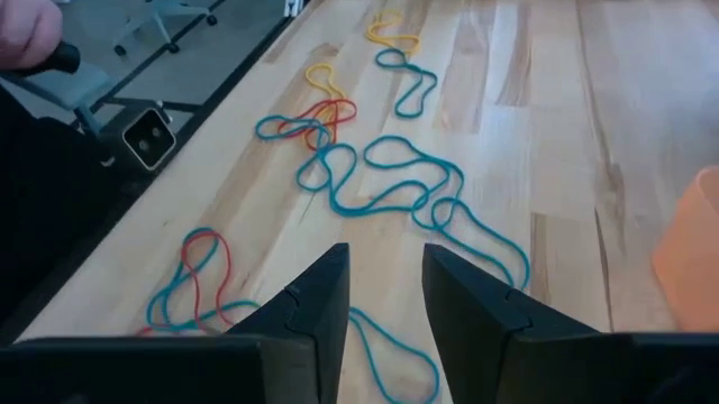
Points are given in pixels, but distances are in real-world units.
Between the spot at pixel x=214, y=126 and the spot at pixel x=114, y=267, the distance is 17 cm.
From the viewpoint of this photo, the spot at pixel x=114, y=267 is 27 cm away.
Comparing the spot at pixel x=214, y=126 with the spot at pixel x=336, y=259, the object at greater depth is the spot at pixel x=214, y=126.
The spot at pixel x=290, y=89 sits 40 cm from the camera.
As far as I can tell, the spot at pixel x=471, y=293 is 7 cm from the camera.
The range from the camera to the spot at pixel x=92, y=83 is 59 cm.
